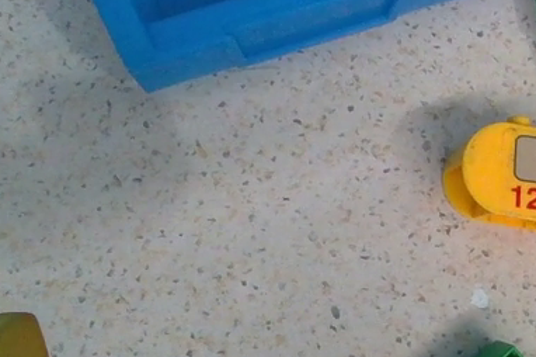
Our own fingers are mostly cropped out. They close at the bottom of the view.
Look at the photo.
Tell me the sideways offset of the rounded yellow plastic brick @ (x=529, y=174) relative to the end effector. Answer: 3 in to the right.
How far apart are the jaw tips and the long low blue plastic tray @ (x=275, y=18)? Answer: Approx. 6 in.
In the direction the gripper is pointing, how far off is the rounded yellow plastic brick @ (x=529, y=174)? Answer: Approx. 5 in.
